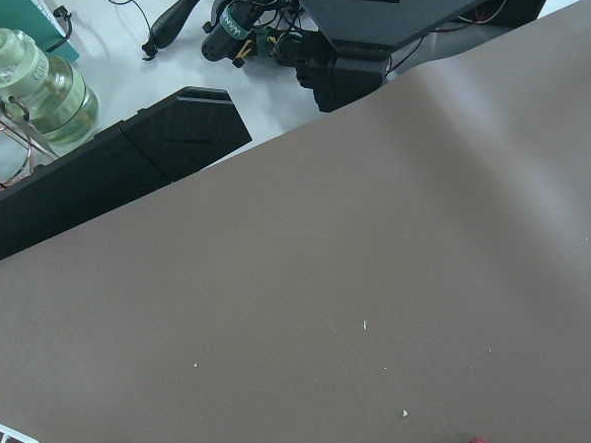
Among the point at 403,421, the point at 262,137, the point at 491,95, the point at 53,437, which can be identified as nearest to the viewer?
the point at 403,421

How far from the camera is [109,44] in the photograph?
2.290 feet

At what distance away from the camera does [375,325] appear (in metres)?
0.383

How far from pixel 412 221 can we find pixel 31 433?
373 mm

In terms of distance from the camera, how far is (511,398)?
0.346 m

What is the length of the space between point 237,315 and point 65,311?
0.167 meters

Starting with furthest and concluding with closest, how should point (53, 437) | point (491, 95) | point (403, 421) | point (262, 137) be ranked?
point (262, 137) → point (491, 95) → point (53, 437) → point (403, 421)

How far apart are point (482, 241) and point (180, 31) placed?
1.707 ft

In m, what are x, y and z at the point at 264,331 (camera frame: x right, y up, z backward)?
(-0.026, -0.093, -0.398)

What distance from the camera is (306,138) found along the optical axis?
458 mm

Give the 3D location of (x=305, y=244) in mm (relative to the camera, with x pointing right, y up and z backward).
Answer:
(9, -21, -419)

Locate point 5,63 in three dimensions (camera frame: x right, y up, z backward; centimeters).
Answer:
(-33.0, 18.0, -53.3)

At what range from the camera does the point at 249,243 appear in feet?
1.408

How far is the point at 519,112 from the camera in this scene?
1.400 feet

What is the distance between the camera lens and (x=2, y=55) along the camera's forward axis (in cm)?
52.9

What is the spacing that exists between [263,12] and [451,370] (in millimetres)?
437

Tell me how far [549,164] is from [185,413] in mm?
371

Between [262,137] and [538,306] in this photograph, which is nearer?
[538,306]

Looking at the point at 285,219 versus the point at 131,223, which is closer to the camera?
the point at 285,219

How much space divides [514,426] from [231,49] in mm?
495

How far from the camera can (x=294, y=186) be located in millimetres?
442

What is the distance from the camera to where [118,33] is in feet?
2.305

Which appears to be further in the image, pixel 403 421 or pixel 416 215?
pixel 416 215
